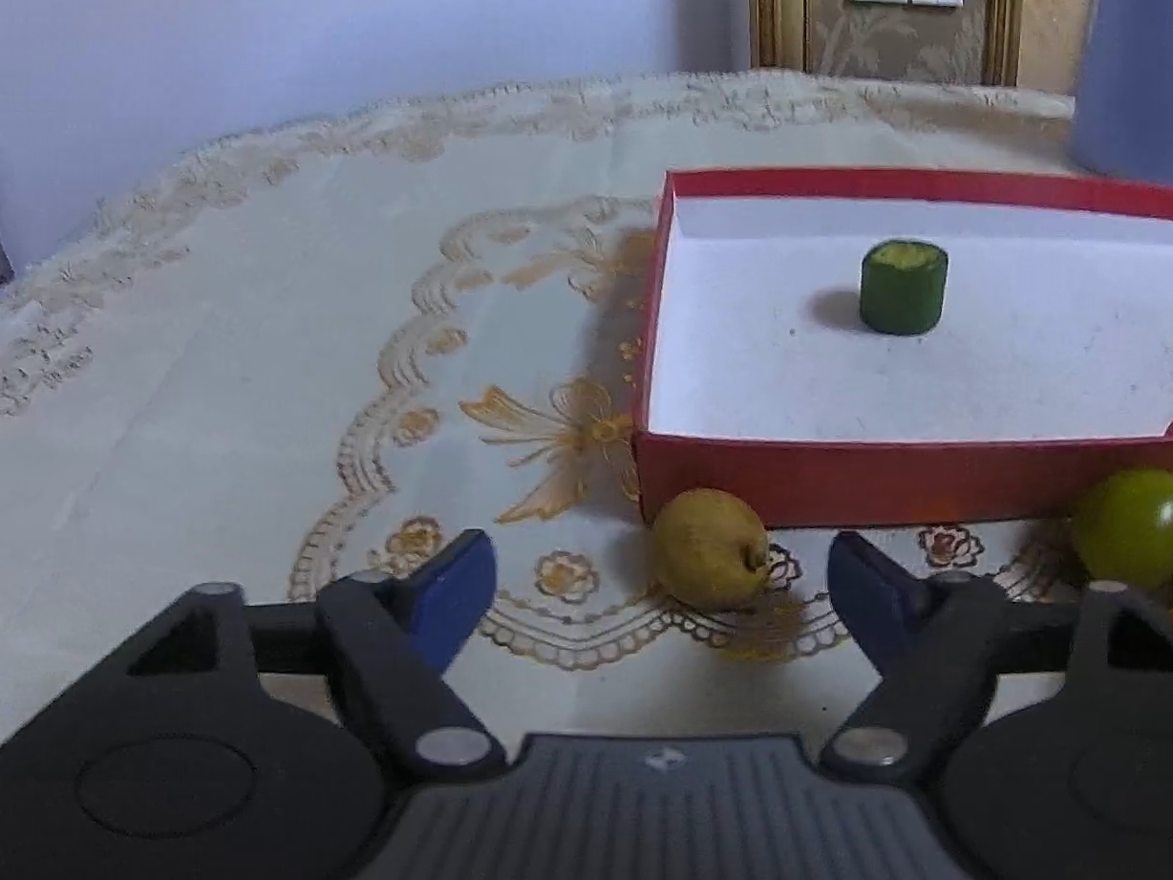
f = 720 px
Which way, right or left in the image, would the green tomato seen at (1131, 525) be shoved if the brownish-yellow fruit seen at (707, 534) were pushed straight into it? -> right
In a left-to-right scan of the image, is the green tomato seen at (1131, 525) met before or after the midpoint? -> after
